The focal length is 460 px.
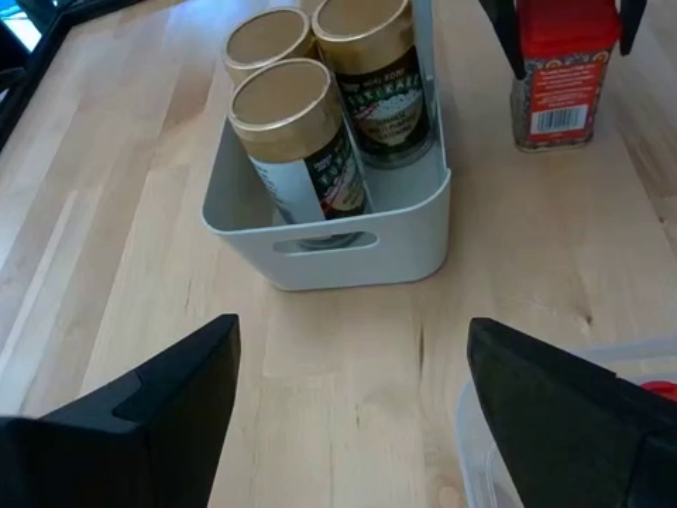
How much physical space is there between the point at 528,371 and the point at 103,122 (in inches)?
21.24

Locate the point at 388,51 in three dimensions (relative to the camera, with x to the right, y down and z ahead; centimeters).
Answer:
(2.7, -11.3, 25.8)

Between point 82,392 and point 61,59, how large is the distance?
52.7 cm

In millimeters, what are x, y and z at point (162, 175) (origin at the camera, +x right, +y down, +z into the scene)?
(-165, -73, 417)

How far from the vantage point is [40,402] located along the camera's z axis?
12.38 inches

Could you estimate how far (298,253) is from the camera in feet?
0.853

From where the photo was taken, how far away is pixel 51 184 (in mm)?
461

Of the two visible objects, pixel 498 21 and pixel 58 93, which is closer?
pixel 498 21

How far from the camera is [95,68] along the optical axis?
0.573 metres

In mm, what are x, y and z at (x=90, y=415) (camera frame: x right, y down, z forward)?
(-34, 22, 59)

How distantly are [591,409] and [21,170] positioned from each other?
23.46 inches

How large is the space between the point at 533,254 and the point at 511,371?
0.691 feet

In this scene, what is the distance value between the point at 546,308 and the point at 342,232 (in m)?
0.124

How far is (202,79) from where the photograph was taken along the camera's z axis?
48.7 cm

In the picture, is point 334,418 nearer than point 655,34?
Yes

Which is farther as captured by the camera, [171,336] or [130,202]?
[130,202]

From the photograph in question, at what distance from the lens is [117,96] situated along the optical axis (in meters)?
0.517

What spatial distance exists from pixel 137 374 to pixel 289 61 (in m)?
0.220

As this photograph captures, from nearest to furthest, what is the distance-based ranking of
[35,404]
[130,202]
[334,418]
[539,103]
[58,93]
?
[334,418], [539,103], [35,404], [130,202], [58,93]

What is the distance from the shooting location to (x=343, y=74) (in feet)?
0.883

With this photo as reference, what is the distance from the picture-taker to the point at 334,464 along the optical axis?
0.803 feet

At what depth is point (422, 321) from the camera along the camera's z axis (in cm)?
27.7

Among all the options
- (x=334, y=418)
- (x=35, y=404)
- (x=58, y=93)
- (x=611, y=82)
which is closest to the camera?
(x=334, y=418)
